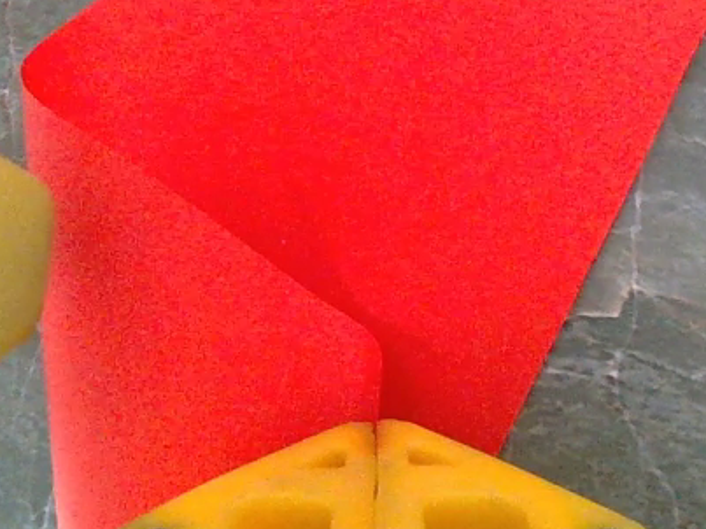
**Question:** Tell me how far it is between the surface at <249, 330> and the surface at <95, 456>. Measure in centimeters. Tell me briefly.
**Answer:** Approximately 3.2 cm.

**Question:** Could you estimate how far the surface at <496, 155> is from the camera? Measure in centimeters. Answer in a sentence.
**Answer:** The surface at <496, 155> sits about 9.7 cm away.

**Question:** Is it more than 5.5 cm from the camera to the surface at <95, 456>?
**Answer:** yes

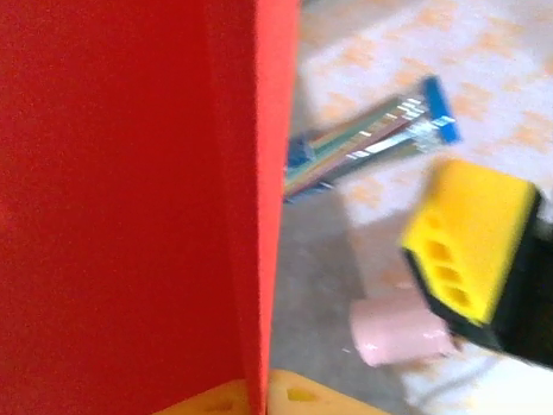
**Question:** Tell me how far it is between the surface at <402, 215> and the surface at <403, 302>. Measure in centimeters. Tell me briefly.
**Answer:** Approximately 17.0 cm.

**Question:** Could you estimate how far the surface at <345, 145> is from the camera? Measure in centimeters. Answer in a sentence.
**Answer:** The surface at <345, 145> sits about 45.9 cm away.

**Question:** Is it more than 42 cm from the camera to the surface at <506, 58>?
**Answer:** yes

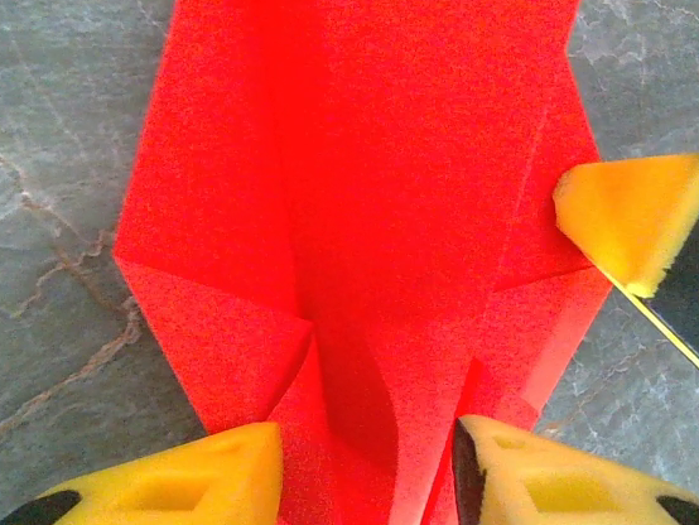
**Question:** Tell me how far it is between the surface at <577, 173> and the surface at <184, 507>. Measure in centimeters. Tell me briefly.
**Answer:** Approximately 11.6 cm.

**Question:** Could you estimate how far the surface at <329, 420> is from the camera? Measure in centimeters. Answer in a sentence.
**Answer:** The surface at <329, 420> sits about 11.1 cm away.

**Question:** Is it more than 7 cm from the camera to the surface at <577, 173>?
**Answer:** yes

